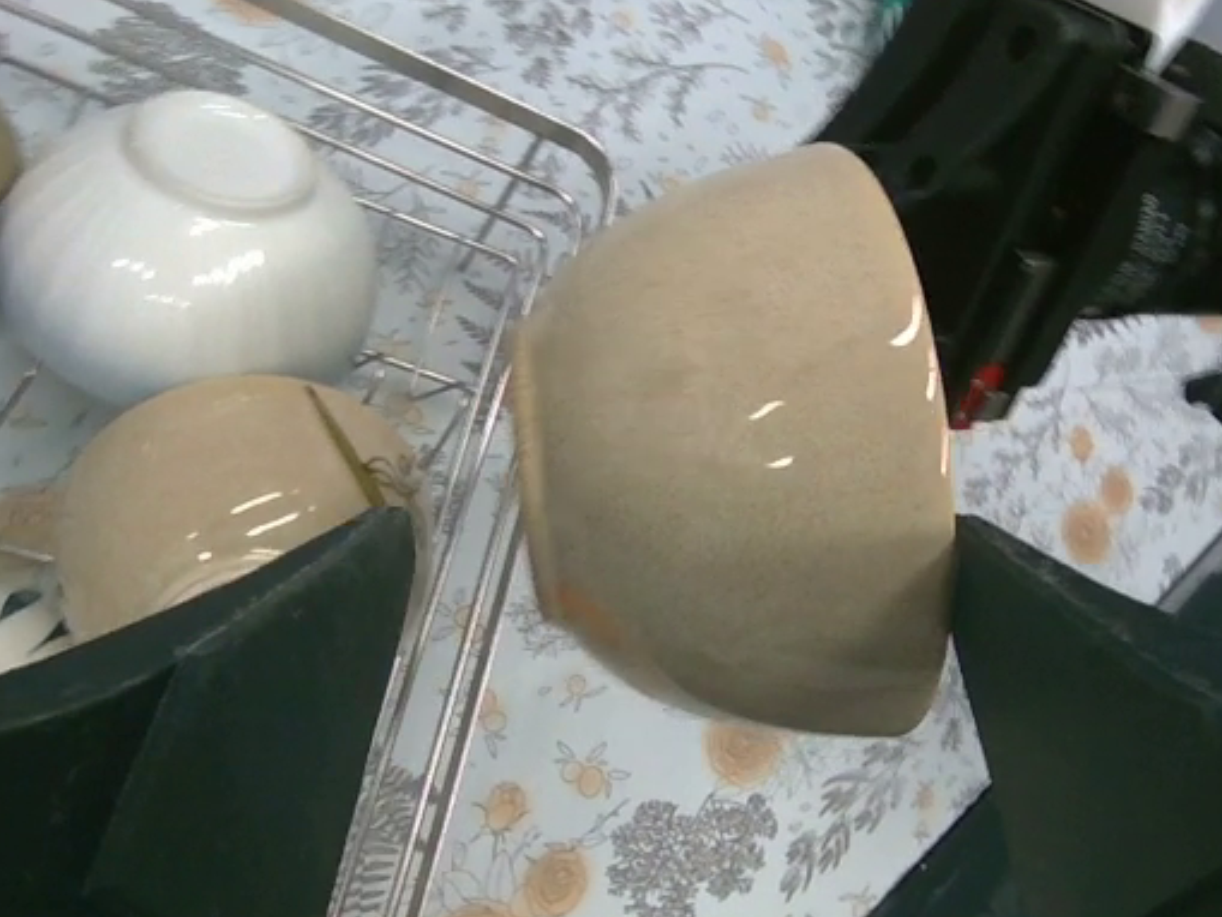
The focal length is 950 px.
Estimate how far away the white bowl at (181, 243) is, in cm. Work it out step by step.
True span ≈ 8.7 cm
Opposite edges: (166, 95), (199, 379)
Apparent span = √((199 - 166)² + (379 - 95)²) = 286 px
Depth = focal length · true span / apparent span = 950 · 8.7 / 286 = 28.9 cm
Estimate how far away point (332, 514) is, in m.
0.270
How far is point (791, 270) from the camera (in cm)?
14.4
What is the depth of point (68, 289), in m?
0.270
